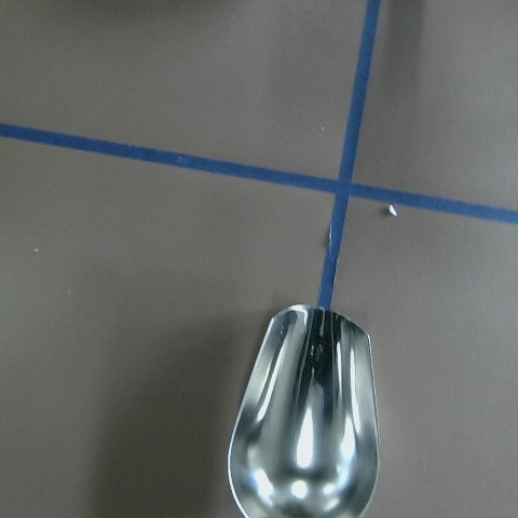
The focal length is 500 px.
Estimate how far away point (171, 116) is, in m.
0.37
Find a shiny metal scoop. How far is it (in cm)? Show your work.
Location: (302, 461)
Edges: (240, 411), (376, 411)
Span in the image = 376 - 240 = 136 px
True span ≈ 9.5 cm
Depth = focal length · true span / span in the image = 500 · 9.5 / 136 = 34.9 cm
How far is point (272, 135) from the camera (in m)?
0.37
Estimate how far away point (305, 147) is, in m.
0.37
